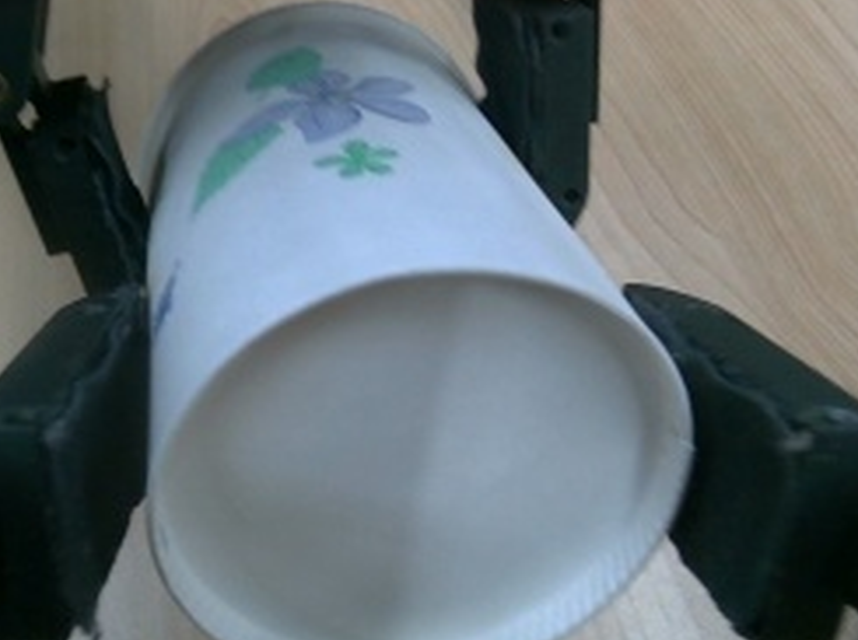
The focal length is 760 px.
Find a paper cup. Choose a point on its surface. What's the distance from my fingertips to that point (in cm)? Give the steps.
Where the fingertips would meet: pixel (380, 341), depth ≈ 11.2 cm
Paper cup: pixel (421, 407), depth ≈ 7.3 cm
Forward = object depth − fingertip depth = 7.3 − 11.2 = -3.9 cm
Right of the fingertips ≈ 0.1 cm
Down from the fingertips ≈ 0.4 cm
Distance = √(forward² + right² + down²) = √((-3.9)² + 0.1² + 0.4²) = 3.9 cm
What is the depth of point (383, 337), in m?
0.069
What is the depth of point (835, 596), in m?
0.070
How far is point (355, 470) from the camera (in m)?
0.075
